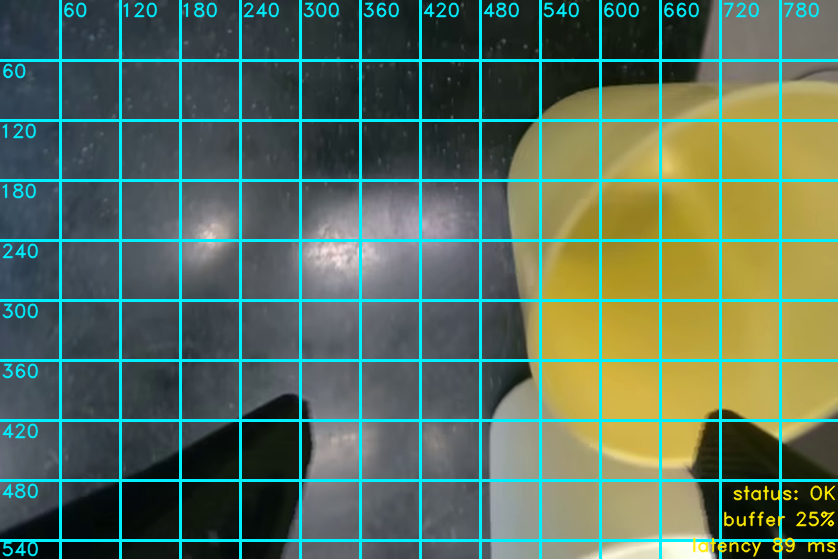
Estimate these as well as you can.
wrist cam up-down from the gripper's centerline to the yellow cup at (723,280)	0.6 inches up
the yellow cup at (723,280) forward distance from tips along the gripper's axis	2.1 inches
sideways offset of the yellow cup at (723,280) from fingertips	2.4 inches to the right
